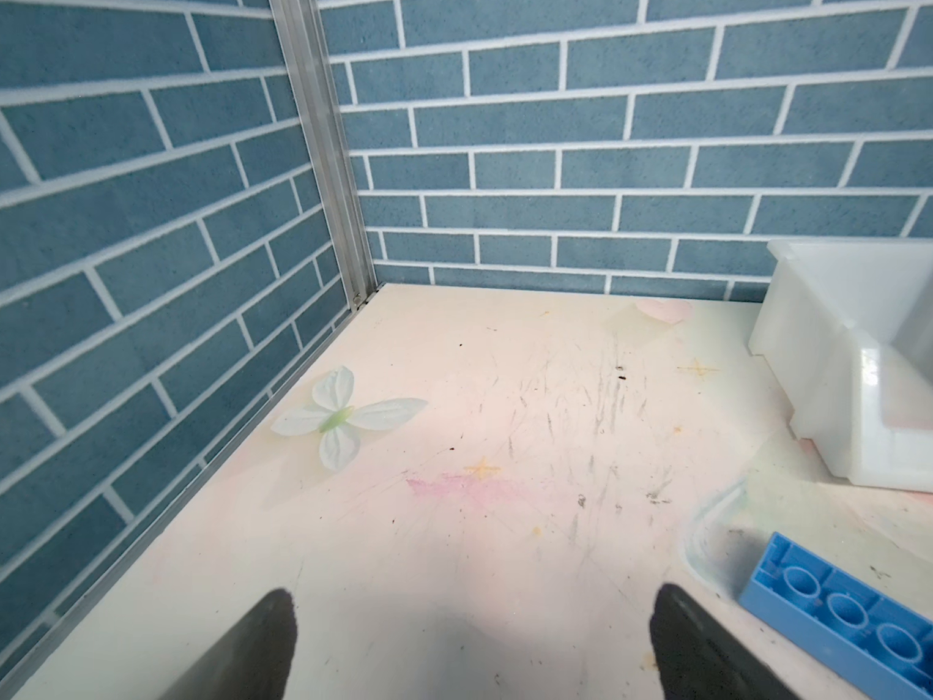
**Question:** lateral/vertical alignment correction for the blue brick at pixel (851,614)
Measure in mm. A rough figure will do. Reply in plain English.
**Answer:** You'd go 164 millimetres to the right and 84 millimetres down.

**Question:** How much does the wrist need to advance for the fingertips to be even with the blue brick at pixel (851,614)? Measure in mm. A rough figure will do. Reply in plain English.
**Answer:** Around 49 millimetres forward.

